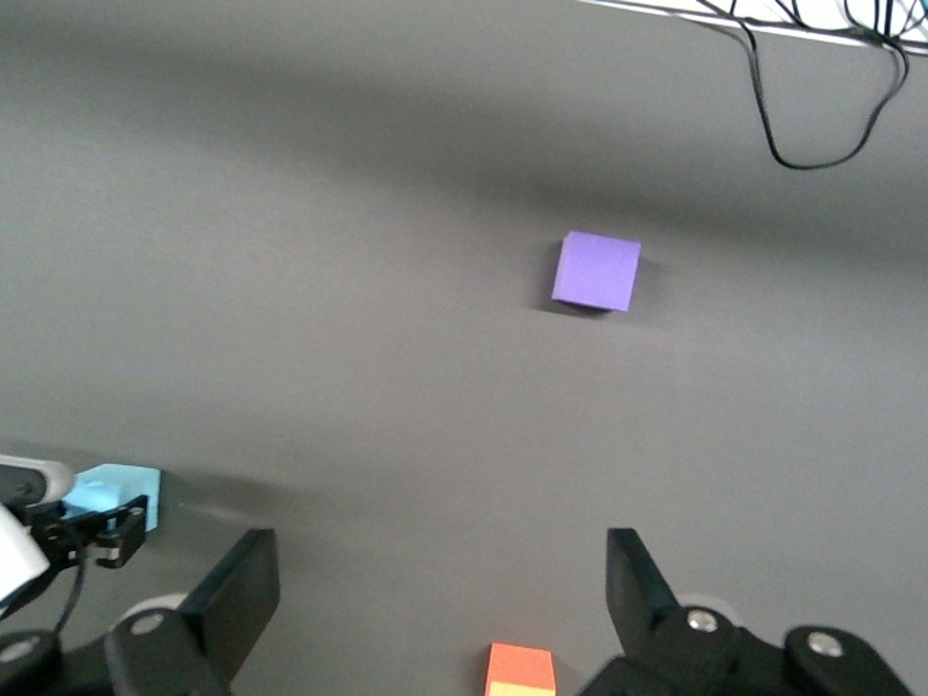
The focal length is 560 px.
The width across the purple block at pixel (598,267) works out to 66mm.
